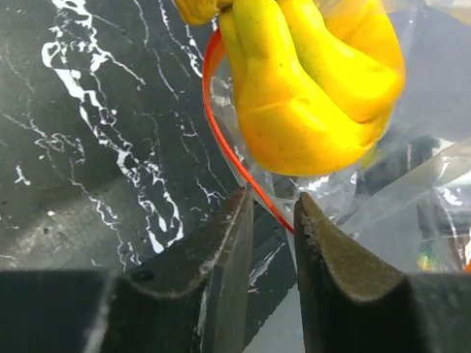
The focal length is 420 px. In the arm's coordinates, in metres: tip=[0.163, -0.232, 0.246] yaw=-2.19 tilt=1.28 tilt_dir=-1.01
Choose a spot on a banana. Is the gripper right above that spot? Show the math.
Banana: at (362, 84)
Where the gripper would land: (16, 212)
Offset right in the picture ≈ 0.009 m
Offset up in the picture ≈ 0.036 m
Picture right, in the arm's axes = (cos(yaw), sin(yaw)) = (cos(-2.19), sin(-2.19)) = (-0.580, -0.814)
Picture up, in the arm's axes = (-sin(yaw), cos(yaw)) = (0.814, -0.580)
Move = offset right * picture right + offset up * picture up = 0.009 * (-0.580, -0.814) + 0.036 * (0.814, -0.580) = (0.024, -0.028) m
Goal = tip + move = (0.163, -0.232) + (0.024, -0.028) = (0.187, -0.260) m
Distance to move = sqrt(0.024^2 + (-0.028)^2) = 0.037 m
Lined up (within 0.02 m)? 0.037 >= 0.02, so no
